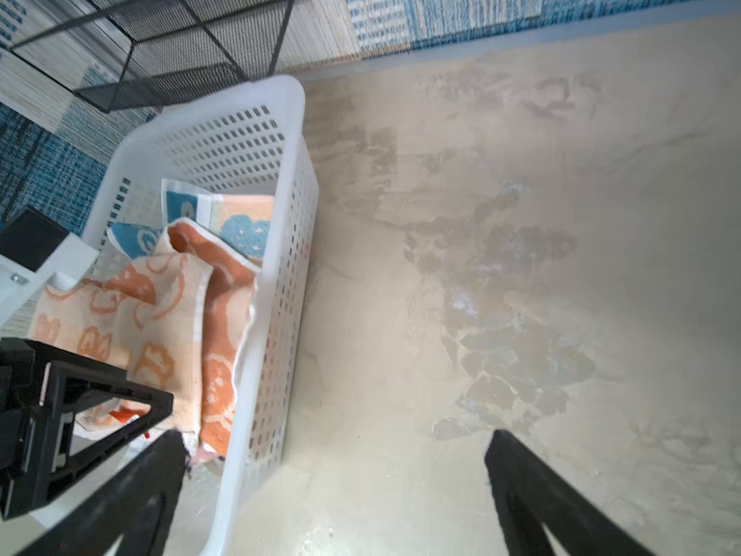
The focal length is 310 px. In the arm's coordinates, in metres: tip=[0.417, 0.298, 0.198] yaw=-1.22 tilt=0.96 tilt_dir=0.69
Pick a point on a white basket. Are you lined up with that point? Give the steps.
White basket: at (286, 202)
Where the gripper would land if lowered straight down: (432, 432)
Offset right in the picture ≈ -0.068 m
Offset up in the picture ≈ 0.148 m
Picture right, in the arm's axes = (cos(yaw), sin(yaw)) = (cos(-1.22), sin(-1.22)) = (0.344, -0.939)
Picture up, in the arm's axes = (-sin(yaw), cos(yaw)) = (0.939, 0.344)
Move = offset right × picture right + offset up × picture up = -0.068 × (0.344, -0.939) + 0.148 × (0.939, 0.344) = (0.116, 0.115) m
Target = tip + move = (0.417, 0.298) + (0.116, 0.115) = (0.533, 0.413) m
Distance to move = √(0.116² + 0.115²) = 0.163 m
Lined up (within 0.02 m)? 0.163 ≥ 0.02, so no
